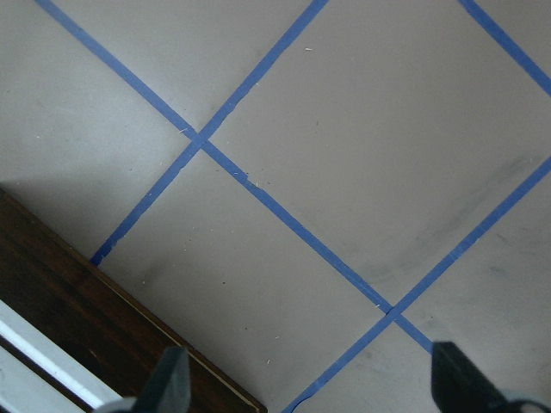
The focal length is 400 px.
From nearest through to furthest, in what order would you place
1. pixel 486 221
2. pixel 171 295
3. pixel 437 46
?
pixel 437 46, pixel 486 221, pixel 171 295

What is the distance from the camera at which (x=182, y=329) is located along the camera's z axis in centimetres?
39.5

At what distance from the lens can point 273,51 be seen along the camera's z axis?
1.128 ft

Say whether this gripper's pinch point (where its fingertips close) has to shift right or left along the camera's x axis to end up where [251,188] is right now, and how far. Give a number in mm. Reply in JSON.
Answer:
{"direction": "left", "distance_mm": 35}

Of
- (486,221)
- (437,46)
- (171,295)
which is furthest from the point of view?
(171,295)

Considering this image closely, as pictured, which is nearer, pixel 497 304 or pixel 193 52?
pixel 193 52

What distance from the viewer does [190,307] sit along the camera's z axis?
39.1cm

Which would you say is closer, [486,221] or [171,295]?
[486,221]

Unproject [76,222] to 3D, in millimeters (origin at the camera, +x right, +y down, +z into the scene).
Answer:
(-191, 14, 381)

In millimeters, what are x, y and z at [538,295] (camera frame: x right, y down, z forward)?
(244, 82, 371)

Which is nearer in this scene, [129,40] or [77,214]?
[129,40]

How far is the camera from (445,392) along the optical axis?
5.23 inches

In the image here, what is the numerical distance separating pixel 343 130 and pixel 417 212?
10.0 centimetres

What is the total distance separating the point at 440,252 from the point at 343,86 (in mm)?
175

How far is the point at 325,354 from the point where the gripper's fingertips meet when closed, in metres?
0.25

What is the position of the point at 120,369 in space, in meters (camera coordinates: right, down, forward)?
(-0.116, 0.121, 0.298)

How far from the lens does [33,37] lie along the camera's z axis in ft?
1.15

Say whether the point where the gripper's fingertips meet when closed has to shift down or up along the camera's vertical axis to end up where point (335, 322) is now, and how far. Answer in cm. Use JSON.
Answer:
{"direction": "down", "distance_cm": 5.3}

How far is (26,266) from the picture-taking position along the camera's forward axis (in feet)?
1.03

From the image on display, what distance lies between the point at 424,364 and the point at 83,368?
0.31 metres

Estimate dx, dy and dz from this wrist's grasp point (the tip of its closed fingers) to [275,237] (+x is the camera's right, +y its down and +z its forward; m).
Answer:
(-0.014, -0.030, 0.214)

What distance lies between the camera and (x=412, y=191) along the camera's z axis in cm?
36.0

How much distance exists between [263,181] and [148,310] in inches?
6.59

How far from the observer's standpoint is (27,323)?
0.24m

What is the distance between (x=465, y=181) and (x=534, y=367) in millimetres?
198

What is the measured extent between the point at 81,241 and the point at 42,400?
17.2 cm

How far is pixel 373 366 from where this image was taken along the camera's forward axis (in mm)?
393
